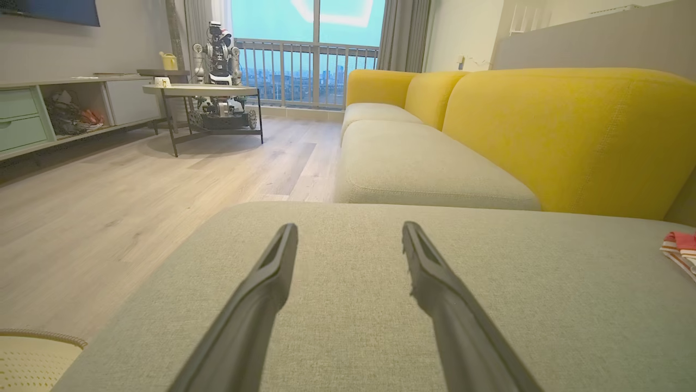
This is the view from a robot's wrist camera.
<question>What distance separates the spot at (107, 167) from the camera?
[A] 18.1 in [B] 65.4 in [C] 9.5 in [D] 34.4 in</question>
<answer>[B] 65.4 in</answer>
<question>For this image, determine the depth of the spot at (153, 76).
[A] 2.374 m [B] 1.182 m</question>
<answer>[A] 2.374 m</answer>
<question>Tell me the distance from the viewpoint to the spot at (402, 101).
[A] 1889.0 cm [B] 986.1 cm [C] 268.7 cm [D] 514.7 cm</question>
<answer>[C] 268.7 cm</answer>
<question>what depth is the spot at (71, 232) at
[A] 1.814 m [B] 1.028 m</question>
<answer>[B] 1.028 m</answer>
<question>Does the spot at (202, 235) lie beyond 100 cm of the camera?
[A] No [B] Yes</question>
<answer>[A] No</answer>
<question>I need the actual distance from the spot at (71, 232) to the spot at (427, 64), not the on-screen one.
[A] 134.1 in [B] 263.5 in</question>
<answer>[A] 134.1 in</answer>
